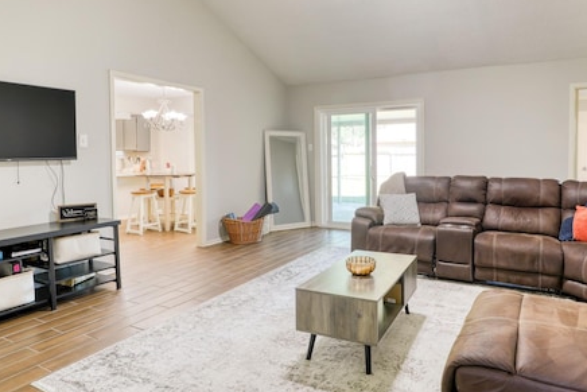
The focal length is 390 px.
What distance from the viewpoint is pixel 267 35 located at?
18.2 feet

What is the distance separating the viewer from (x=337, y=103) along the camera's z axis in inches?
250

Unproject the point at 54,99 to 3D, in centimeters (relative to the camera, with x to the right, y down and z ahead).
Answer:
(-209, -87, 359)

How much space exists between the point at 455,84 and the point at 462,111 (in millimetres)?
410

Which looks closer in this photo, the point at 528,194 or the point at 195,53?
the point at 528,194

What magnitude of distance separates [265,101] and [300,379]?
493cm

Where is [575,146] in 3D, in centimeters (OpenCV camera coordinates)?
(362, -64, 460)

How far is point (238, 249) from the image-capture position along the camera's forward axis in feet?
16.9

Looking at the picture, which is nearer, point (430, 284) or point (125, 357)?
point (125, 357)

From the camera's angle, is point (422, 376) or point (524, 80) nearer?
point (422, 376)

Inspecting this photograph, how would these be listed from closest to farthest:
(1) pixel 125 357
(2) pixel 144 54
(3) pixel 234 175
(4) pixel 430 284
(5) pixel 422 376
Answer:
(5) pixel 422 376
(1) pixel 125 357
(4) pixel 430 284
(2) pixel 144 54
(3) pixel 234 175

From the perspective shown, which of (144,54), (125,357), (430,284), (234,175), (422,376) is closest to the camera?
(422,376)

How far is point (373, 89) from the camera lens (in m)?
6.02

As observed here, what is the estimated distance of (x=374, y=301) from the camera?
2088 millimetres

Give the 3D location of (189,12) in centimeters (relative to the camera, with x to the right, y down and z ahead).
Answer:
(-131, -234, 495)

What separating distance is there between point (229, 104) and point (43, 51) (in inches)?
96.4

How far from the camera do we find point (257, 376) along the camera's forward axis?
7.23 ft

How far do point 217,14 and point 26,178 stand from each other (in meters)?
3.20

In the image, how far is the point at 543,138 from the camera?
15.8 ft

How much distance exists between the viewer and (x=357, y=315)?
6.97 ft

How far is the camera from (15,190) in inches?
137

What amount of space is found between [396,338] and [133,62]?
3.80m

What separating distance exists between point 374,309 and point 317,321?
364 millimetres
